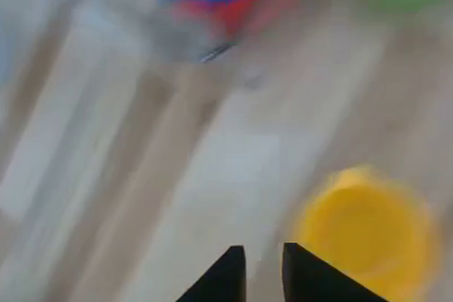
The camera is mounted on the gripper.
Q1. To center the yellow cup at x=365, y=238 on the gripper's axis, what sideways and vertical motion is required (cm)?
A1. 8.1 right, then 5.4 down

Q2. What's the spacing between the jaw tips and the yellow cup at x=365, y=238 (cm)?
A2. 15.7

